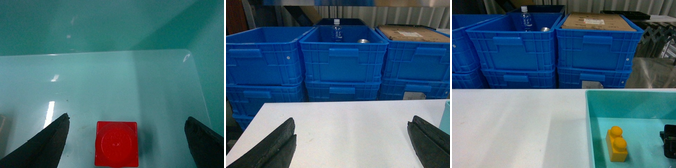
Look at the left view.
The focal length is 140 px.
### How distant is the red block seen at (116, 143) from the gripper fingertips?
23 millimeters away.

